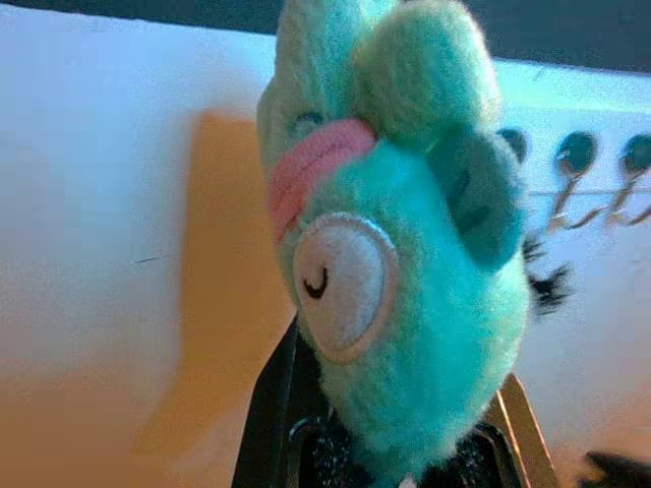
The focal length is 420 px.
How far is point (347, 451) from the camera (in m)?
0.06
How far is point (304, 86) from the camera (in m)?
0.07
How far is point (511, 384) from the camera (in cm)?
6.7
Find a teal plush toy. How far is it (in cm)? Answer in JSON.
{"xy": [408, 284], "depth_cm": 5.7}
